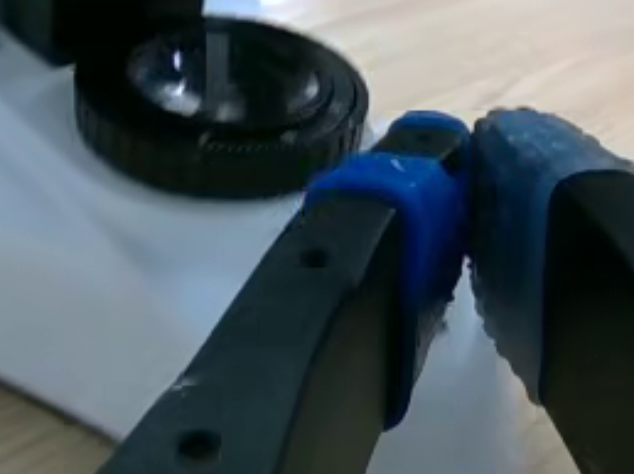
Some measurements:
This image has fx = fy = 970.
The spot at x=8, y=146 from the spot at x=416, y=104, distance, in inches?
about 8.2 inches
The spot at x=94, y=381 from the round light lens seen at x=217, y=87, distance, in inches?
about 2.7 inches
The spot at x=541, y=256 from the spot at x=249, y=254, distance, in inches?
about 4.0 inches
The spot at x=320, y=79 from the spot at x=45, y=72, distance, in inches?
about 2.6 inches
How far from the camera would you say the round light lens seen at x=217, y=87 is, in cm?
about 21.3 centimeters
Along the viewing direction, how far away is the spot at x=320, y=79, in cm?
about 22.1 centimeters
